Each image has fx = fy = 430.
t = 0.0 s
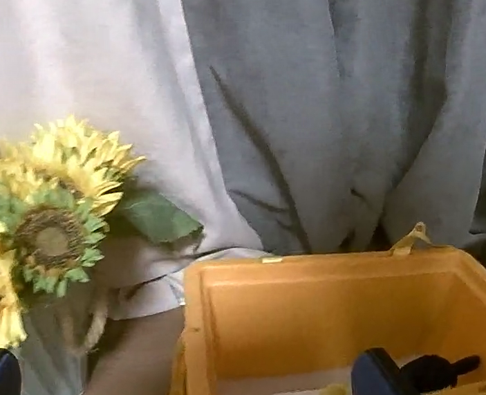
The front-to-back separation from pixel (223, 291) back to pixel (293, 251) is 196 mm.
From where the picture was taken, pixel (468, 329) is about 359 mm away.
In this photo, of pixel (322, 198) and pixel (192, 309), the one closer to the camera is pixel (192, 309).
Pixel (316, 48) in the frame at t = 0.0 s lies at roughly 378 mm from the camera.
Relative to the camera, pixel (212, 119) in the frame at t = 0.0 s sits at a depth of 492 mm.
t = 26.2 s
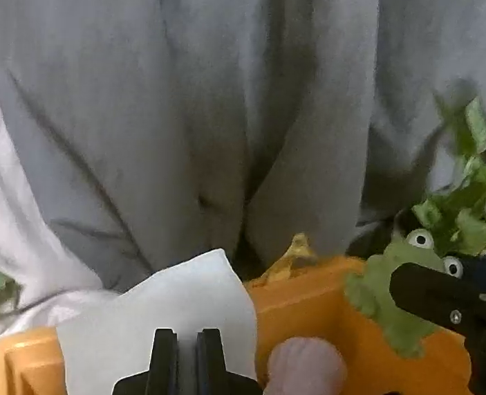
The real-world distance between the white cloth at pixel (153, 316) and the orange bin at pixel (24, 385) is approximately 153 mm.
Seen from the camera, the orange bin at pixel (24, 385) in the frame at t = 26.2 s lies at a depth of 211 mm.
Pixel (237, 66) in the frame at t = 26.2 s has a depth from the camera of 340 mm.
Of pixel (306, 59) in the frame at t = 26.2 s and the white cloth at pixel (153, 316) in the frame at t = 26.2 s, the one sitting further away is pixel (306, 59) in the frame at t = 26.2 s.
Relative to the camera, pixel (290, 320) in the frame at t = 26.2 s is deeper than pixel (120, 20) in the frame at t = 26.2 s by 51 mm.
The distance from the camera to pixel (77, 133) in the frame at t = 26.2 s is 307 mm.
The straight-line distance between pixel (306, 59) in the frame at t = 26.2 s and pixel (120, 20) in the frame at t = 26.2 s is 150 mm.
